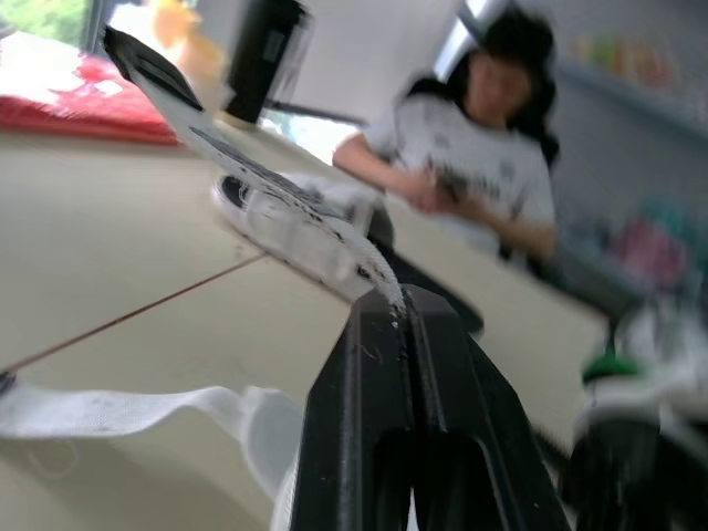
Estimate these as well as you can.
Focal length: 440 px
How far is the person @ column 476, row 145 beyond point column 83, row 314 as seen from the camera?
Options: 853 millimetres | 2693 millimetres | 1516 millimetres | 4784 millimetres
853 millimetres

